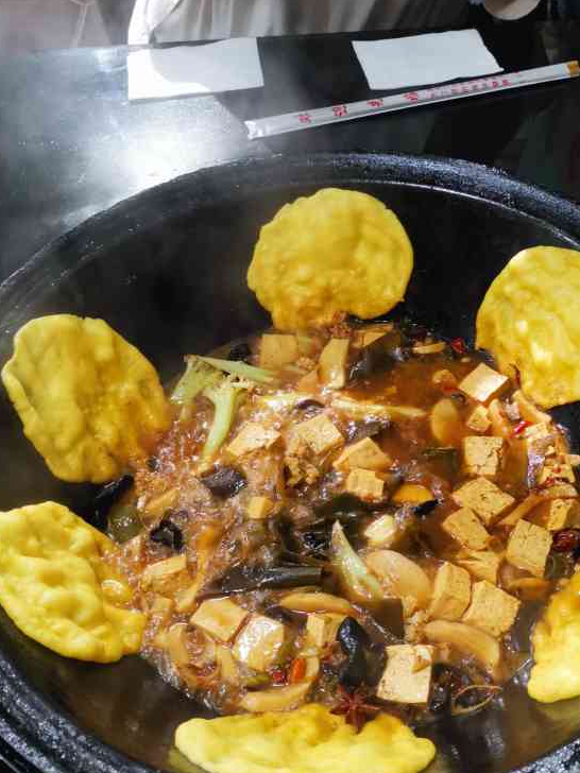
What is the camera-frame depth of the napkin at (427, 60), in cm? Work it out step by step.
Edges: (361, 69), (492, 55)
Physical size parallel to the image plane ≈ 10.3 cm
Size in pixels = √((492 − 361)² + (69 − 55)²) = 132 px
Focal length ≈ 770 px
Depth = focal length × physical size / size in pixels = 770 × 10.3 / 132 = 60.1 cm
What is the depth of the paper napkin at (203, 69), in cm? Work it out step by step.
Edges: (127, 76), (260, 62)
Physical size parallel to the image plane ≈ 10.4 cm
Size in pixels = √((260 − 127)² + (76 − 62)²) = 134 px
Depth = focal length × physical size / size in pixels = 770 × 10.4 / 134 = 59.8 cm
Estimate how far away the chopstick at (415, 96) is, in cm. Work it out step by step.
Edges: (246, 131), (579, 69)
Physical size parallel to the image plane ≈ 24.7 cm
Size in pixels = √((579 − 246)² + (131 − 69)²) = 339 px
Depth = focal length × physical size / size in pixels = 770 × 24.7 / 339 = 56.1 cm
